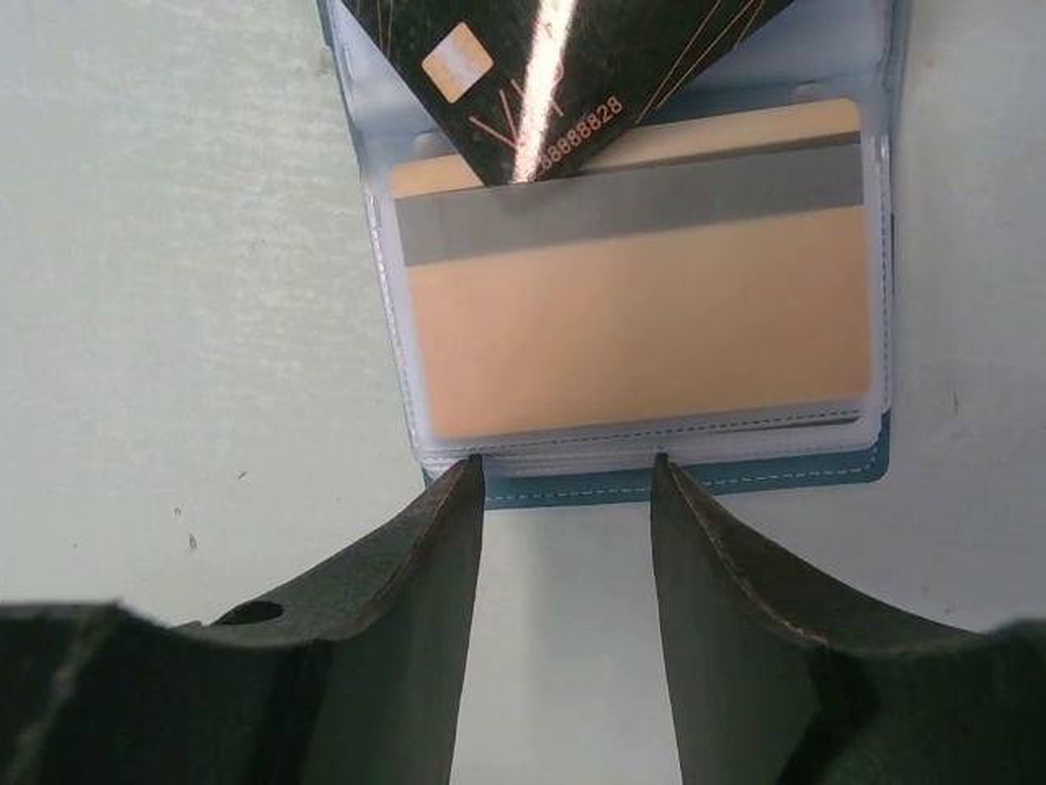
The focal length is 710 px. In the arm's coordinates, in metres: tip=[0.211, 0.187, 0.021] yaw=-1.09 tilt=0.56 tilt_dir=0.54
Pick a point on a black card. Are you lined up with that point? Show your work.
Black card: pixel (592, 58)
Spot straight below the gripper: (564, 472)
Error right in the picture ≈ 0.005 m
Error up in the picture ≈ 0.079 m
Picture right, in the arm's axes = (cos(yaw), sin(yaw)) = (cos(-1.09), sin(-1.09)) = (0.462, -0.887)
Picture up, in the arm's axes = (-sin(yaw), cos(yaw)) = (0.887, 0.462)
Move = error right × picture right + error up × picture up = 0.005 × (0.462, -0.887) + 0.079 × (0.887, 0.462) = (0.072, 0.032) m
Goal = tip + move = (0.211, 0.187) + (0.072, 0.032) = (0.283, 0.219) m
Distance to move = √(0.072² + 0.032²) = 0.079 m
Lined up (within 0.02 m)? 0.079 ≥ 0.02, so no
